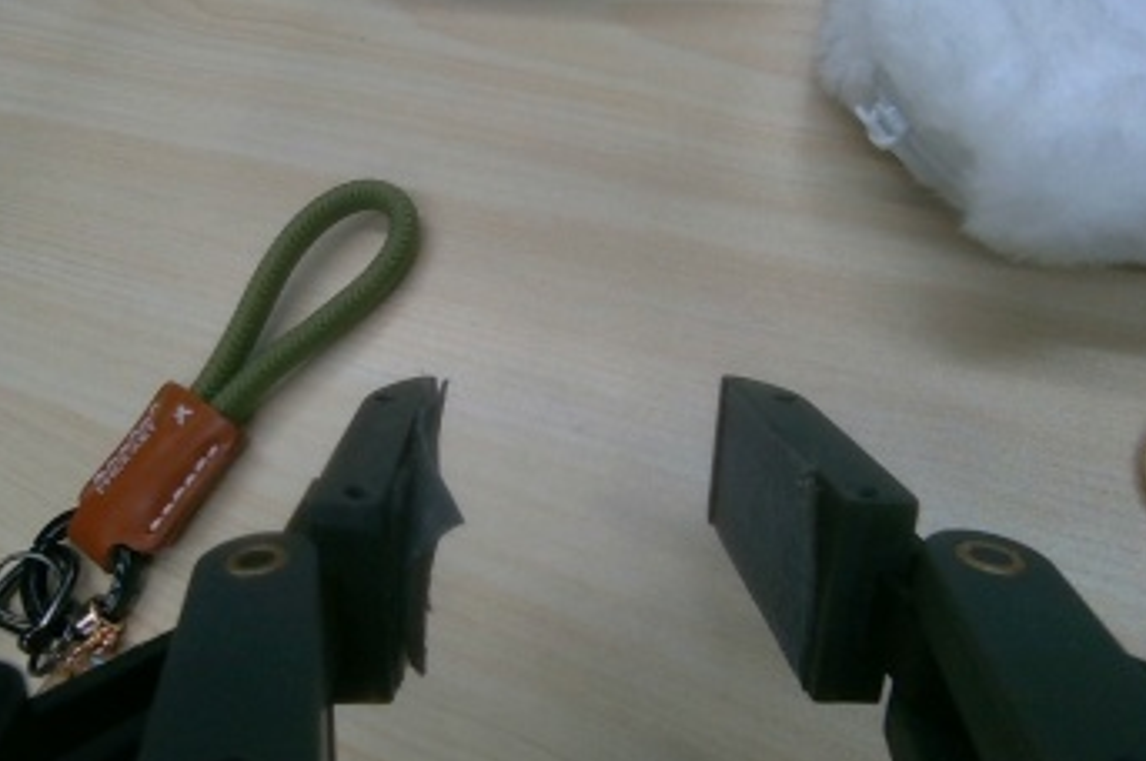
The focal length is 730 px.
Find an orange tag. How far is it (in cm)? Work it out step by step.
Pixel: (148, 488)
Edges: (96, 558), (209, 409)
Span in the image = √((209 - 96)² + (558 - 409)²) = 187 px
Actual span ≈ 3.8 cm
Depth = focal length · actual span / span in the image = 730 · 3.8 / 187 = 14.8 cm
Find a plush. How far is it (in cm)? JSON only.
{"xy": [1034, 88], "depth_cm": 11.4}
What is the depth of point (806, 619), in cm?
7.4
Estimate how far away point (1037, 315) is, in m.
0.13
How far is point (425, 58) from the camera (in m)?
0.20
